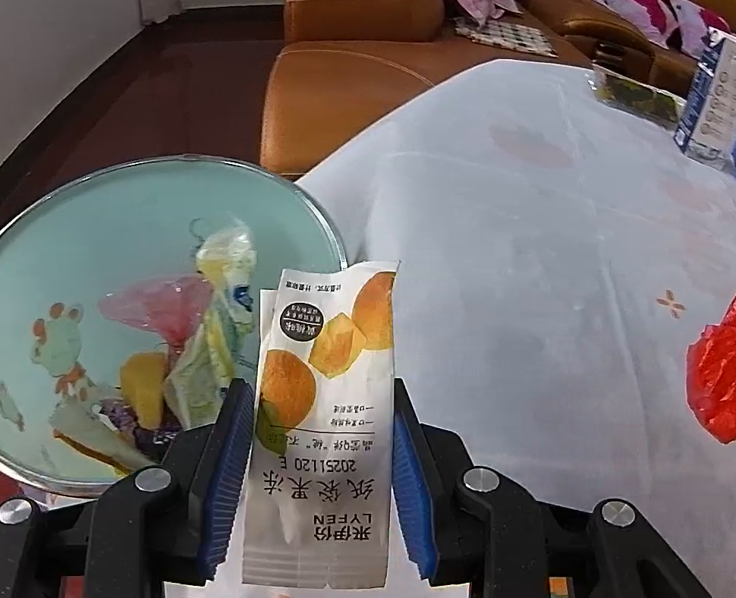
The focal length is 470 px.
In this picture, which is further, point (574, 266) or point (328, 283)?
point (574, 266)

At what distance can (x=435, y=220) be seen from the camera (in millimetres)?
239

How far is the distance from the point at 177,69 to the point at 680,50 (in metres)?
2.574

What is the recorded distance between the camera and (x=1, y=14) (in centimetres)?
90.8

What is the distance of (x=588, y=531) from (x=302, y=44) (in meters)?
1.186

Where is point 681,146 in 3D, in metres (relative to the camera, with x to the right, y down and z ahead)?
(0.319, -0.144, 0.374)

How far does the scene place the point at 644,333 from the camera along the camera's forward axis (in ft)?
0.686

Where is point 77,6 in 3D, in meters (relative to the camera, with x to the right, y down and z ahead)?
(-1.127, -1.170, 1.327)

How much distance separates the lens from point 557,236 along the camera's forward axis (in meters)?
0.245

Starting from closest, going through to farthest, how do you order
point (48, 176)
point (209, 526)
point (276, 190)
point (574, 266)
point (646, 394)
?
point (209, 526), point (646, 394), point (574, 266), point (276, 190), point (48, 176)

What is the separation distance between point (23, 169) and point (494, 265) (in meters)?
1.601

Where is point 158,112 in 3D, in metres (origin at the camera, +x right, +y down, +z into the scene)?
(-0.793, -0.718, 1.571)

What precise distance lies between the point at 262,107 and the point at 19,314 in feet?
5.145

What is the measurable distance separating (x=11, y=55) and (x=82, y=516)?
5.439 ft

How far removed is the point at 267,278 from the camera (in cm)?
26.5

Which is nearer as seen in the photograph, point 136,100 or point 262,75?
point 136,100

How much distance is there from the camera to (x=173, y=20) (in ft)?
6.849

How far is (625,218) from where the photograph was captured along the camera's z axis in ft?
0.902

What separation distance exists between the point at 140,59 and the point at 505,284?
238.1cm

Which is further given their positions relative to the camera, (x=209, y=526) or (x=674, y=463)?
(x=674, y=463)

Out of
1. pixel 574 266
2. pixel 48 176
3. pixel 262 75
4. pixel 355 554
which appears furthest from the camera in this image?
pixel 262 75

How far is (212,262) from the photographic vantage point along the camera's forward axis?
0.837 ft

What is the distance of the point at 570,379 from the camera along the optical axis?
0.180m
